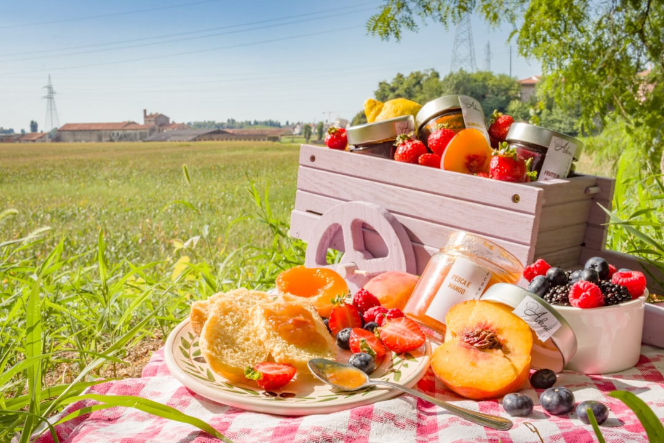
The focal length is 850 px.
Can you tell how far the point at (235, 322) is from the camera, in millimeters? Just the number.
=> 655
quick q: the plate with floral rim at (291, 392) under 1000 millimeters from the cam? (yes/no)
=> yes
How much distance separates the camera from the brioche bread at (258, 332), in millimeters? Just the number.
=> 647
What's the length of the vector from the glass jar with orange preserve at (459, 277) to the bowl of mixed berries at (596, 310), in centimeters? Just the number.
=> 10.9
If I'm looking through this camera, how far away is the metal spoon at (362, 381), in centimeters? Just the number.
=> 61.1
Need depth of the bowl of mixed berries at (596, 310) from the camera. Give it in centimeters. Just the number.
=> 63.8
